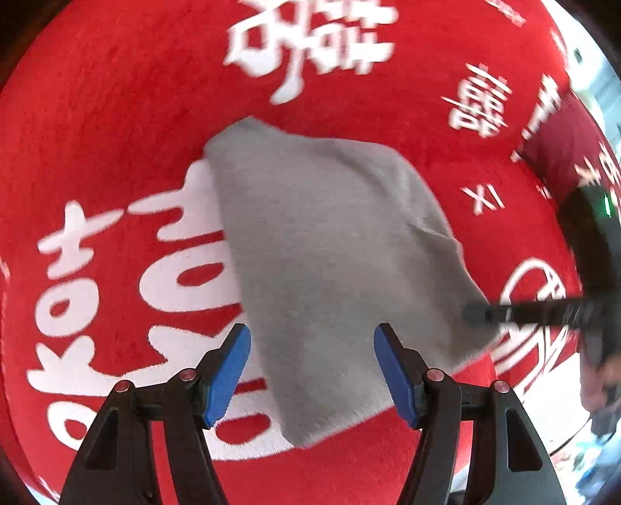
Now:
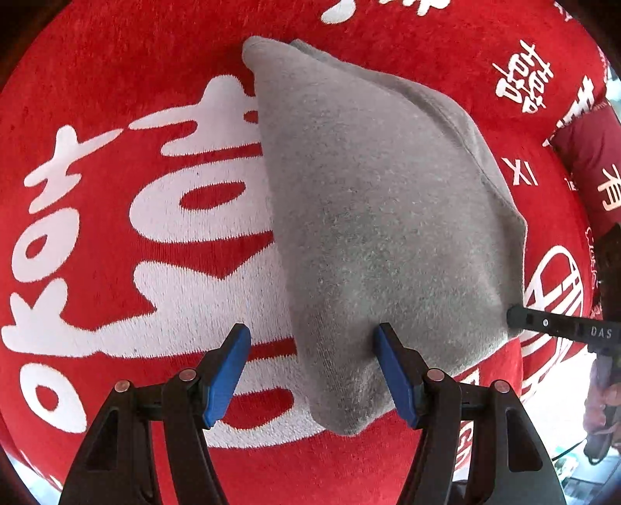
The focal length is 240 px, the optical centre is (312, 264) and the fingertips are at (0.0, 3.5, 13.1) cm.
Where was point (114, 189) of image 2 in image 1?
[124, 267]
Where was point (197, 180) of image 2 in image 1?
[188, 261]
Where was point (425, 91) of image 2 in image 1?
[357, 149]
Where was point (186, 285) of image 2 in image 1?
[187, 343]
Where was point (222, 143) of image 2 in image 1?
[204, 229]
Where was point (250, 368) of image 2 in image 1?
[236, 399]
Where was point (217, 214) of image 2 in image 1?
[205, 289]
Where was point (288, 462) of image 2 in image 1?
[270, 472]
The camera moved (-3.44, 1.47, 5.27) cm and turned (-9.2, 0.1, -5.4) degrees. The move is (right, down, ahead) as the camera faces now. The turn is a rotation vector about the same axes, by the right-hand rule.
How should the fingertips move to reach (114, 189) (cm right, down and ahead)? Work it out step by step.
Match in image 1: (124, 267)
Lens distortion: too large to triangulate
Depth by eye ≈ 13.7 cm
Right of the camera ≈ -16.0 cm
Down from the camera ≈ -6.0 cm
Offset = (right, down, depth) - fingertips = (-16.0, -6.0, 13.7) - (0.0, 3.5, 13.1) = (-16.0, -9.5, 0.6) cm
If I closed now, would that point be between the fingertips? no
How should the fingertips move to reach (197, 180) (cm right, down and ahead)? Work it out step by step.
Match in image 1: (188, 261)
Lens distortion: too large to triangulate
Depth by eye ≈ 14.9 cm
Right of the camera ≈ -8.2 cm
Down from the camera ≈ -6.0 cm
Offset = (right, down, depth) - fingertips = (-8.2, -6.0, 14.9) - (0.0, 3.5, 13.1) = (-8.2, -9.5, 1.8) cm
If I closed now, would that point be between the fingertips? no
